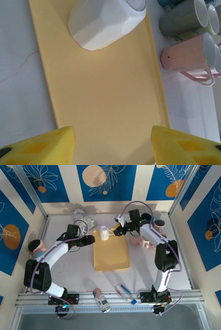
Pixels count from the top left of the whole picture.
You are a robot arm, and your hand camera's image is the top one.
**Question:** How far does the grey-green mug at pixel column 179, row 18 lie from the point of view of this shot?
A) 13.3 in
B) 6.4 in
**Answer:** A)

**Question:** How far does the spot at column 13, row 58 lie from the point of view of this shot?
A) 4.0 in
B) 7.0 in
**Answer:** B)

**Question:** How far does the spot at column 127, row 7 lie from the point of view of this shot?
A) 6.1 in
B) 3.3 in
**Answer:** A)

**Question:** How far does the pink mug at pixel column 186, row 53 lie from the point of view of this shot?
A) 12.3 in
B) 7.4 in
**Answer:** A)

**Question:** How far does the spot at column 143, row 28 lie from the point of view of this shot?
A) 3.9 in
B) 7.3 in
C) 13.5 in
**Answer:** C)

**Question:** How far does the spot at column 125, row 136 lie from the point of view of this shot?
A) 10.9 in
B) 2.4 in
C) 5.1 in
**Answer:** A)

